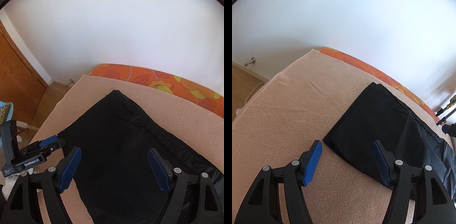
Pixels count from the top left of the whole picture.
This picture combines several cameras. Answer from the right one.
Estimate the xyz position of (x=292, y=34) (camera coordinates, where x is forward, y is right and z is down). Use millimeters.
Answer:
(329, -224, -334)

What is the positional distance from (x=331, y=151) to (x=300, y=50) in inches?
17.47

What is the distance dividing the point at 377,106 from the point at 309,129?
14.1 centimetres

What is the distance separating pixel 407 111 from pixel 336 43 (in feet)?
1.097

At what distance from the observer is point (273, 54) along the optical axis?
411 mm

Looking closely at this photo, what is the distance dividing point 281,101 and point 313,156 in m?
0.110

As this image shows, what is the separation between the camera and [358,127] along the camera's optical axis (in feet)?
0.552

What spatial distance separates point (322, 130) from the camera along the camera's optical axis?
147mm

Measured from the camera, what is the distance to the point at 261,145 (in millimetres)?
100

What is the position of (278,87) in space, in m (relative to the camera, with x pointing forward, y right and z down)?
(0.161, -0.116, -0.044)

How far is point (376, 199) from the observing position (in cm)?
10.8

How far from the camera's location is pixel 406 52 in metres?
0.285

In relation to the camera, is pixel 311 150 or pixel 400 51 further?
pixel 400 51

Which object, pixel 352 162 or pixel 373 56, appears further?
pixel 373 56

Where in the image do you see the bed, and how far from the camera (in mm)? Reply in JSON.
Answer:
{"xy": [280, 112], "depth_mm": 137}

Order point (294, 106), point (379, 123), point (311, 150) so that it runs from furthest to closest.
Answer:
point (379, 123), point (294, 106), point (311, 150)

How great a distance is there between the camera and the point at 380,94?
9.30 inches

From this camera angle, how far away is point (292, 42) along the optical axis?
1.173ft
